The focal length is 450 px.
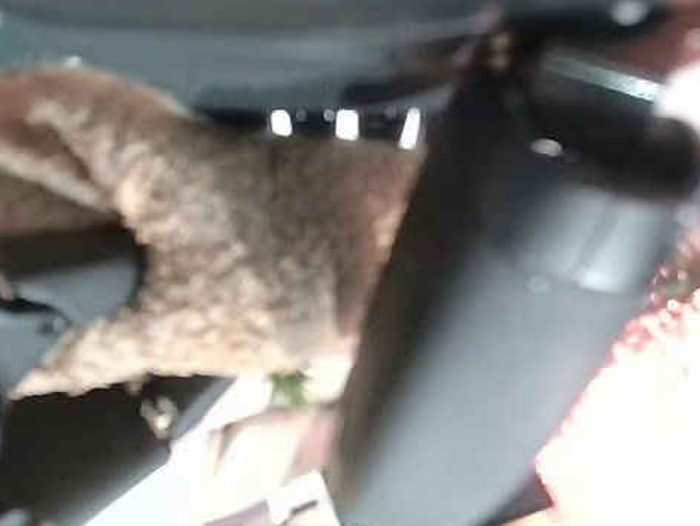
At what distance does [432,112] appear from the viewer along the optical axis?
79 mm

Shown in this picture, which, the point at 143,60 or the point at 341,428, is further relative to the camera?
the point at 341,428

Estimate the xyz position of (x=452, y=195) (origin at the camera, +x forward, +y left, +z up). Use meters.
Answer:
(0.060, -0.014, 0.009)

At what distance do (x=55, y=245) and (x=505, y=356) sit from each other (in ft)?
0.334

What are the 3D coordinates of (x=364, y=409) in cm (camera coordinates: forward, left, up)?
(8.4, -0.3, -2.7)

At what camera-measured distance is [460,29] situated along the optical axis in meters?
0.057

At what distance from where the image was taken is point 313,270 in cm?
11.9

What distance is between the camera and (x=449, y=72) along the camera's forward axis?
6.8 cm

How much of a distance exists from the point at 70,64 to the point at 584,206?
126 mm

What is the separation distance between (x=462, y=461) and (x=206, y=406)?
131 mm

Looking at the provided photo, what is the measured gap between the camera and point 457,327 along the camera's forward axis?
2.50 inches

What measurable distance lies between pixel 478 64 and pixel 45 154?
10.4 cm

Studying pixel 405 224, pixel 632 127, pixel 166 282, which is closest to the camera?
pixel 632 127

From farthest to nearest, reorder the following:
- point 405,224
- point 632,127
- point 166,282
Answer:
point 166,282 > point 405,224 > point 632,127

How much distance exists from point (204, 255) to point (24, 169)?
47 millimetres

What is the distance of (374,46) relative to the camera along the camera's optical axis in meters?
0.059

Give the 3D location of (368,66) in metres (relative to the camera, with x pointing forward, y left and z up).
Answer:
(0.063, -0.003, 0.028)

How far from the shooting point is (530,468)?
3.33 inches

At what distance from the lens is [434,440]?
78 mm

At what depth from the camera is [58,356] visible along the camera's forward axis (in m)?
0.124

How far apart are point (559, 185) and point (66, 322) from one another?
109mm

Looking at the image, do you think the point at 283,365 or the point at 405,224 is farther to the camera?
the point at 283,365
